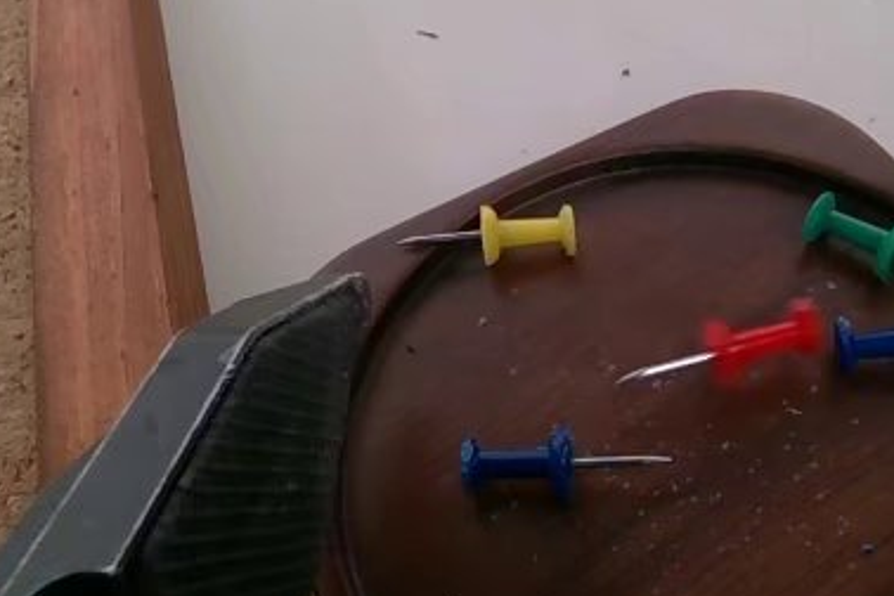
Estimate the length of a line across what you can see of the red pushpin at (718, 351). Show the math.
Real size ≈ 2.8 cm
Opposite edges: (626, 374), (824, 327)
Size in the image = √((824 − 626)² + (374 − 327)²) = 204 px
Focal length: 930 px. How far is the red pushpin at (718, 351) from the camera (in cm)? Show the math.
Depth = focal length × real size / size in the image = 930 × 2.8 / 204 = 12.8 cm
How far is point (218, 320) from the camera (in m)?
0.081
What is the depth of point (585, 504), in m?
0.116
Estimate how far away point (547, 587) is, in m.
0.109
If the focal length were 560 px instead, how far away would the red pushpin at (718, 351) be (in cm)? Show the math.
Depth = focal length × real size / size in the image = 560 × 2.8 / 204 = 7.7 cm
